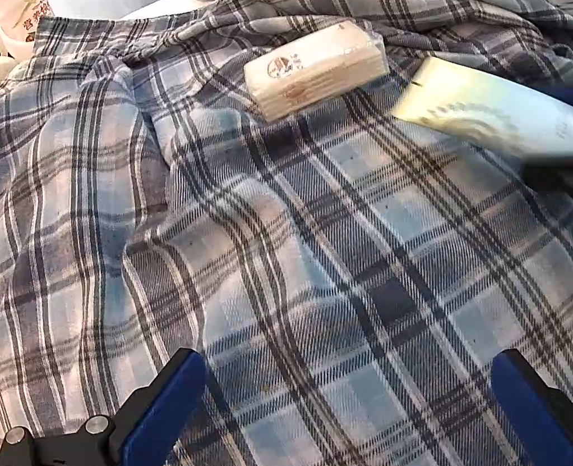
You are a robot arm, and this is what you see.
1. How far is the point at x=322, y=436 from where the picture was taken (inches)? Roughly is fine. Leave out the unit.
4
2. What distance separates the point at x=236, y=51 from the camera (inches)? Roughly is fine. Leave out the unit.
10
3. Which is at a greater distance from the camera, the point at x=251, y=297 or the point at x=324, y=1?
point at x=324, y=1
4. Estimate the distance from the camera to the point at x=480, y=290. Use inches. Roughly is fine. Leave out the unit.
5
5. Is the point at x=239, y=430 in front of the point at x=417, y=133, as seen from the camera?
yes
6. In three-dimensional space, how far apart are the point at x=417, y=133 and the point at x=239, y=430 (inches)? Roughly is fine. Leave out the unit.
7
